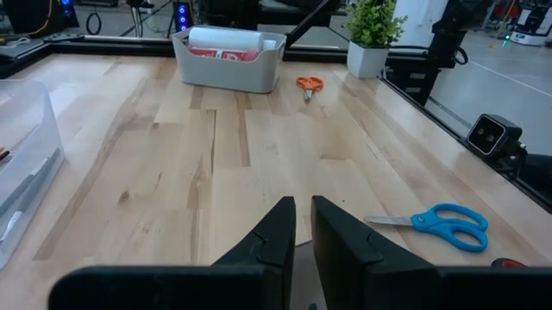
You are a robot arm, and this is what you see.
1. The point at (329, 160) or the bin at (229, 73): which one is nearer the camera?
Of the point at (329, 160) and the bin at (229, 73), nearest the camera position is the point at (329, 160).
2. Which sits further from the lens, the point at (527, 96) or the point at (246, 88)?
As for the point at (246, 88) and the point at (527, 96), the farther away is the point at (527, 96).
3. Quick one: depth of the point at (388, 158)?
The depth of the point at (388, 158) is 353mm.
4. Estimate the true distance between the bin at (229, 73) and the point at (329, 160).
The segment joining the bin at (229, 73) and the point at (329, 160) has a length of 268mm.
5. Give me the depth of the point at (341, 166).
The depth at the point at (341, 166) is 330mm.
